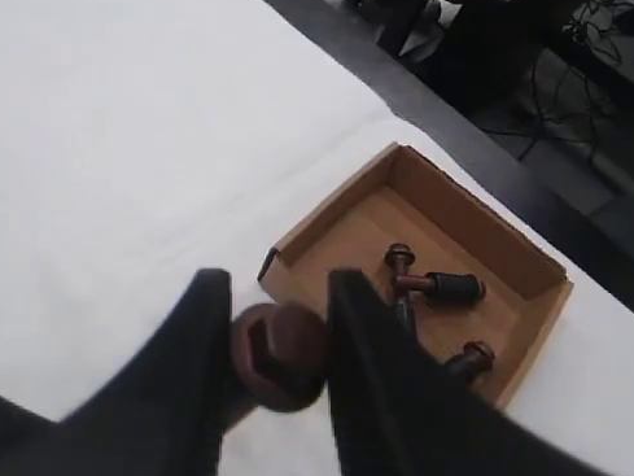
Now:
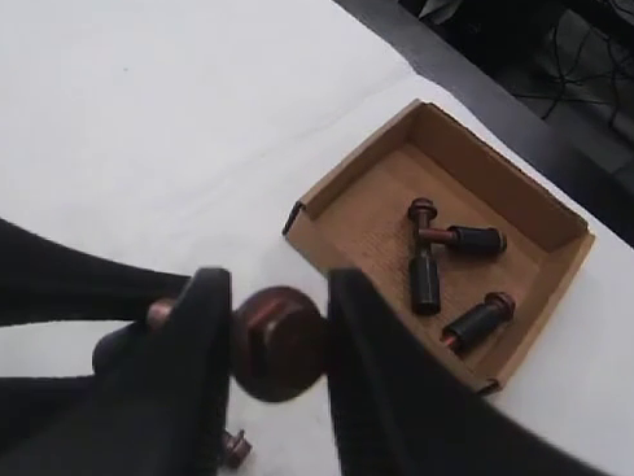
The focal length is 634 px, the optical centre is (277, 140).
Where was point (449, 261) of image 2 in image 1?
[427, 309]
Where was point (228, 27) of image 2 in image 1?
[206, 67]
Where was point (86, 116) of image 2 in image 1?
[57, 157]
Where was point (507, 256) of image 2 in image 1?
[486, 303]
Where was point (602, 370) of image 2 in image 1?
[582, 423]
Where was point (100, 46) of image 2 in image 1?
[74, 85]
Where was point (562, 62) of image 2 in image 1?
[540, 101]
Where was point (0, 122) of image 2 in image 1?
out of view
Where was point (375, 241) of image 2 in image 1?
hidden
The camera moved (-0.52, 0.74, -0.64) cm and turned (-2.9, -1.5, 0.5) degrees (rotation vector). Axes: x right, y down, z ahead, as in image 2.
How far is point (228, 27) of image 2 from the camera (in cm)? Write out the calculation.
Same point in image 1: (206, 67)
Lens distortion: small
With the camera's turn undone = (206, 67) rotated by (2.9, 1.5, -0.5) degrees = (222, 35)
Parallax in y = 35 − 27 = 8 px, too small to triangulate
Depth ≈ 53.9 cm
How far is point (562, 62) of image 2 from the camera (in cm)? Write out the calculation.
Same point in image 1: (540, 101)
Lens distortion: small
With the camera's turn undone = (540, 101) rotated by (2.9, 1.5, -0.5) degrees = (560, 66)
Parallax in y = 66 − 62 = 4 px, too small to triangulate
Depth ≈ 192.5 cm
